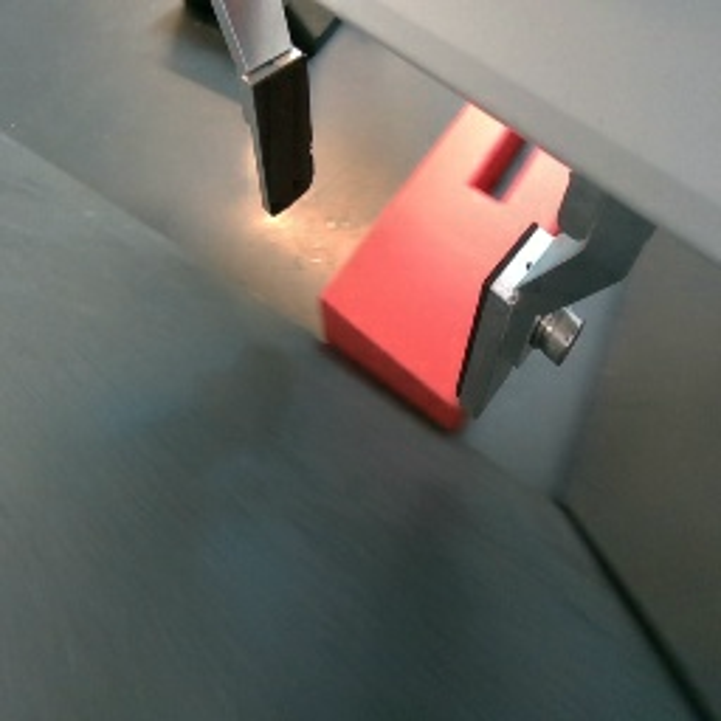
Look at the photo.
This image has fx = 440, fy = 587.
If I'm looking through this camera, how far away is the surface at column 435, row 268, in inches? 7 inches
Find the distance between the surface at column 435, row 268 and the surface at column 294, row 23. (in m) 0.18 metres
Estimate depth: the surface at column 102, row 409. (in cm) 10 centimetres
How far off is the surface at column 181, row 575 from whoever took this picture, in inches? 3 inches
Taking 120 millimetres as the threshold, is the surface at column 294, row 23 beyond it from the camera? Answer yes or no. yes
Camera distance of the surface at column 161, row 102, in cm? 27 centimetres
